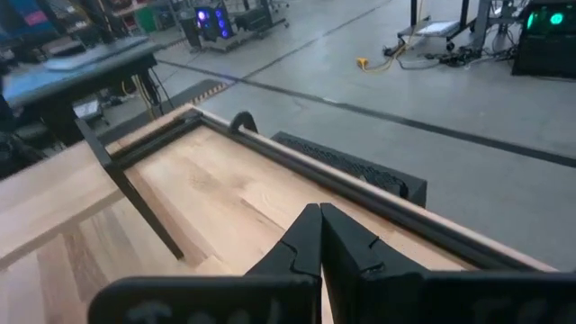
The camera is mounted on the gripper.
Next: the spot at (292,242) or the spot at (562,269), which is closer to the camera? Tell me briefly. the spot at (292,242)
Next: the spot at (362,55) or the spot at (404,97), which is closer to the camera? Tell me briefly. the spot at (404,97)
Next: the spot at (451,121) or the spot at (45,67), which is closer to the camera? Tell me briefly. the spot at (45,67)
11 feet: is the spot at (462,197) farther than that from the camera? nope
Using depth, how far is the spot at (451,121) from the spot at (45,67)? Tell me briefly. Around 7.0 feet, point to point.
